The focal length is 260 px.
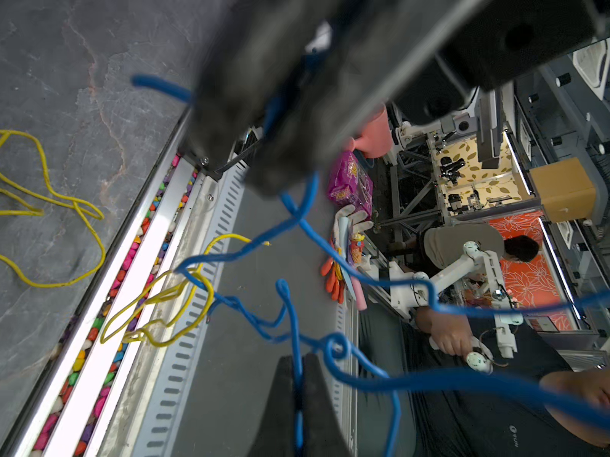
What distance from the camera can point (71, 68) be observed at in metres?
0.25

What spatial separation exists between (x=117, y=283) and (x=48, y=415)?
4.15 inches

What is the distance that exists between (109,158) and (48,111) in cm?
5.9

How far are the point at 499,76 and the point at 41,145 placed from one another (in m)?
0.33

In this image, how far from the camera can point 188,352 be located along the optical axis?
301mm

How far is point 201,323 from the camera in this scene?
0.32 metres

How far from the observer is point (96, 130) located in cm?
26.1

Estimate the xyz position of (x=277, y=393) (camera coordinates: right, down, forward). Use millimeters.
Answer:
(-8, 44, 74)

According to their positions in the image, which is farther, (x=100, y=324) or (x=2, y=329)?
(x=100, y=324)

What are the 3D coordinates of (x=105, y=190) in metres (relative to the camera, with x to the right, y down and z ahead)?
(-0.209, -0.037, 0.258)

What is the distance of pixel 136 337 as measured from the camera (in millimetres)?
260

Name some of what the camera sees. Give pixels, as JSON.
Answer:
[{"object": "blue strand", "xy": [457, 380]}]

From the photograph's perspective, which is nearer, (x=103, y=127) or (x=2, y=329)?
(x=2, y=329)

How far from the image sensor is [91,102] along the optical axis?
261 millimetres

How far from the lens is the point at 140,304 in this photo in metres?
0.27

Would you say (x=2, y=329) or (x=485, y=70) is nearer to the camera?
(x=485, y=70)

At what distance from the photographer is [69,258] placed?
0.23 meters

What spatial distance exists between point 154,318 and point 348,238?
0.47 m
